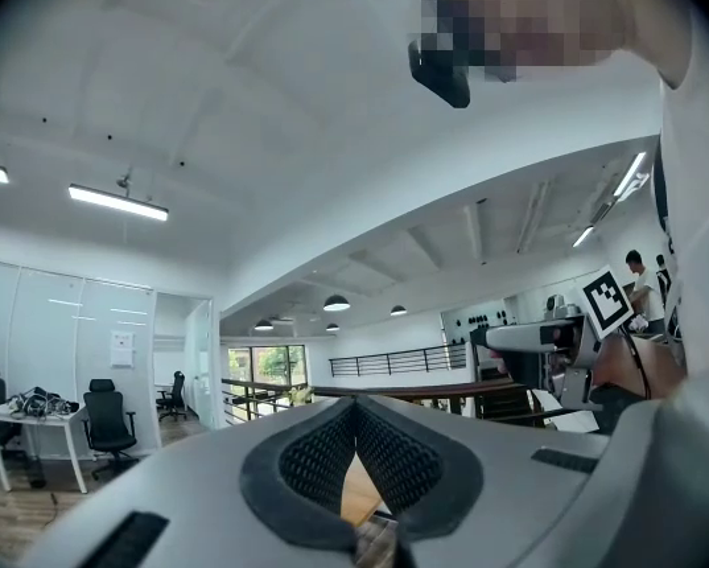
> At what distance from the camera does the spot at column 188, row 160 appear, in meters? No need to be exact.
about 1.84 meters
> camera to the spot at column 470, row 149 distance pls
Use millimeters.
about 1120 millimeters
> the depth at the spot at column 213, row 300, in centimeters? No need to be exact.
about 285 centimeters
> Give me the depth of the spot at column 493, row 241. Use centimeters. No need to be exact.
about 478 centimeters
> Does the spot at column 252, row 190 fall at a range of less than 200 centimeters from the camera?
nope
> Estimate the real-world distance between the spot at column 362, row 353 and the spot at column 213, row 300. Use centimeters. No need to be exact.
about 601 centimeters
